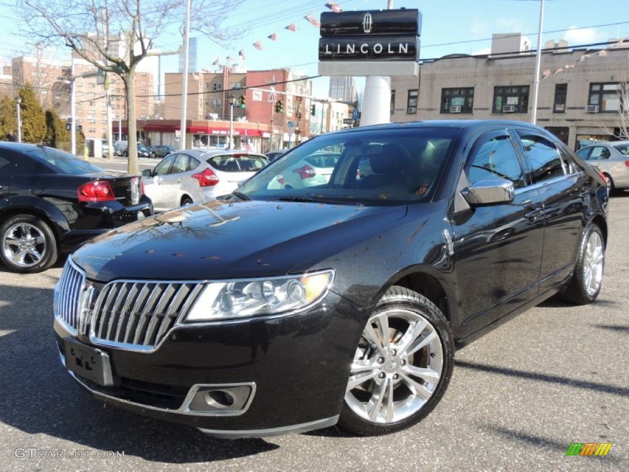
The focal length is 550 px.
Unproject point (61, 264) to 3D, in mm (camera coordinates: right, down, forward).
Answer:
(-3166, 357, 6824)

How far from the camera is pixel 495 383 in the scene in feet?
11.0

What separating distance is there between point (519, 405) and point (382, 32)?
12.7m

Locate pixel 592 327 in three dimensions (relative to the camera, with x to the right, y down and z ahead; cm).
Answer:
(226, 75, 445)

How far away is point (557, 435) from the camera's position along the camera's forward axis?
2.75m

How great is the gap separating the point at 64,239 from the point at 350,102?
87.2 ft

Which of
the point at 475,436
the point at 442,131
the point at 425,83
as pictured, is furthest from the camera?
the point at 425,83

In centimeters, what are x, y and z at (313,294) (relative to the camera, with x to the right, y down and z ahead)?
(0, 25, 231)

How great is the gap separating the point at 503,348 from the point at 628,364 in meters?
0.79

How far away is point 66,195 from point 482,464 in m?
5.43

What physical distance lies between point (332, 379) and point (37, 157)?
5.51 m

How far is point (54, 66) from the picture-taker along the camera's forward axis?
67.9 metres

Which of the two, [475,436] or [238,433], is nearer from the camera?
[238,433]

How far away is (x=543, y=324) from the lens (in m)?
4.50

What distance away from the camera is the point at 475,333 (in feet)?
10.9

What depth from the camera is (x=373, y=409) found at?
2625 millimetres

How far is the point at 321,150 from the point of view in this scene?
4133 mm

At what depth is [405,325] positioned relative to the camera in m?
2.77

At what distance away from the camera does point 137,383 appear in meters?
2.35

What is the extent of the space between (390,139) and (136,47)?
59.3ft

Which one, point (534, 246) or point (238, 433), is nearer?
point (238, 433)

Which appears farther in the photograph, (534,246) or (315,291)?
(534,246)

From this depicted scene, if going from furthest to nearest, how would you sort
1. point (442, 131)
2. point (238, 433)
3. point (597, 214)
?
point (597, 214) > point (442, 131) > point (238, 433)
